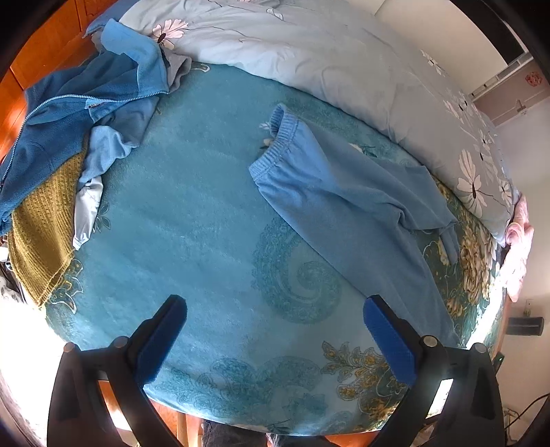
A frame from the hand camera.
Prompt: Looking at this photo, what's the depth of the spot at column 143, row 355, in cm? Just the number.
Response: 6.1

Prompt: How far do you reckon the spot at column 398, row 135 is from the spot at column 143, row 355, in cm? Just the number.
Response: 51.4

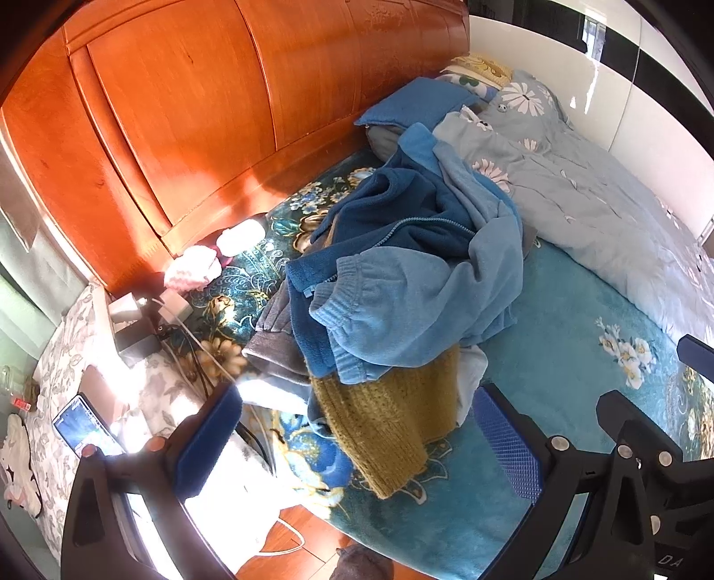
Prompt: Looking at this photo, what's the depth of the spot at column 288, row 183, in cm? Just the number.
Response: 56.9

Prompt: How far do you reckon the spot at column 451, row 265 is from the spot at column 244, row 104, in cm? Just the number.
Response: 43.2

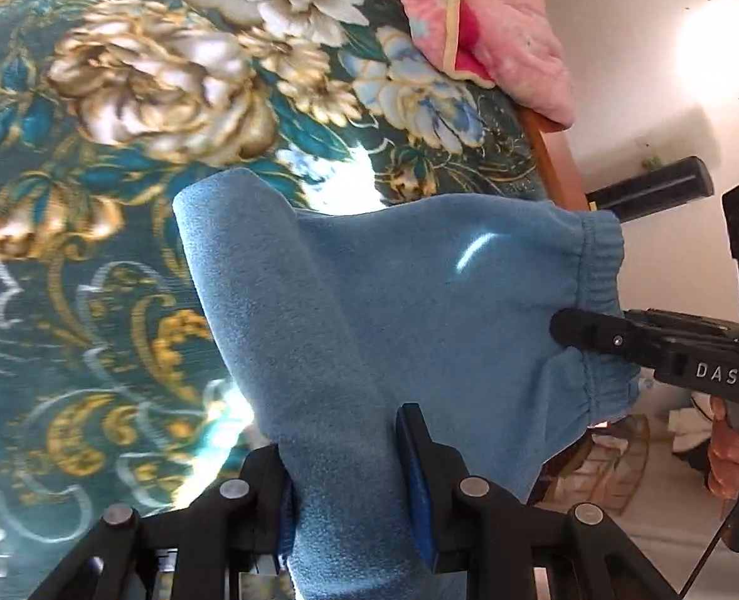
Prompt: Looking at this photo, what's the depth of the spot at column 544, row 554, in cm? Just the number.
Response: 6.2

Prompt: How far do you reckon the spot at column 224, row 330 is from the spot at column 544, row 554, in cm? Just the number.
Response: 10.2

